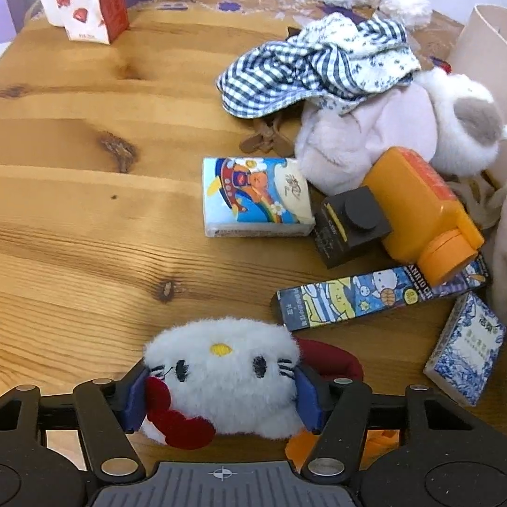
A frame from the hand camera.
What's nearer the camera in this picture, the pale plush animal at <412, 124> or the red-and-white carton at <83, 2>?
The nearer one is the pale plush animal.

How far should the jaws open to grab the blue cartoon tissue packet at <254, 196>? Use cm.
Just about 6.6 centimeters.

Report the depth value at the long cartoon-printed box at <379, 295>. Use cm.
It's 19.2 centimeters away.

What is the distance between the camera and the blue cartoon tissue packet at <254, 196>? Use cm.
That's 20.8 centimeters.

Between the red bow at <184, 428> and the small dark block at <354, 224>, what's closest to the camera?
Closer: the red bow

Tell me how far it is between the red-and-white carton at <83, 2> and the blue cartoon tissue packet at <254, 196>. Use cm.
My estimate is 26.5 centimeters.

